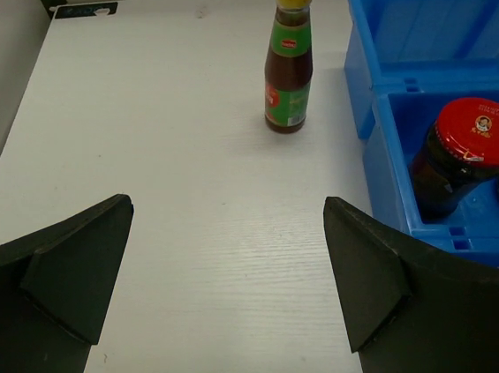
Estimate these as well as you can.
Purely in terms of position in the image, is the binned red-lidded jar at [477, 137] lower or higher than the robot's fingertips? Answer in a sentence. The binned red-lidded jar at [477, 137] is higher in the image.
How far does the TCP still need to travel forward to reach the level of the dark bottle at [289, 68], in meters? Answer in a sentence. Ignoring sideways offset, the dark bottle at [289, 68] is ahead of the fingertips along the gripper's axis by 0.217 meters.
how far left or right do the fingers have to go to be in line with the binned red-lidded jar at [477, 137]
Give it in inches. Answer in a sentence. The lateral offset of the binned red-lidded jar at [477, 137] from the gripper fingertips is 7.5 inches right.
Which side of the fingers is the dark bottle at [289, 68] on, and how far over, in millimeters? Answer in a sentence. The sideways correction needed to align the end effector with the dark bottle at [289, 68] is 56 millimeters right.
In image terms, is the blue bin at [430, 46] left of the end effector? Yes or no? no
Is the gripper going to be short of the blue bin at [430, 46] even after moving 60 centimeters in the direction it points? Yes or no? no
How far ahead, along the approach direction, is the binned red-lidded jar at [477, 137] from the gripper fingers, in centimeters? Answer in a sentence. Looking down the gripper's axis, the fingertips are behind the binned red-lidded jar at [477, 137] by 10.5 centimeters.
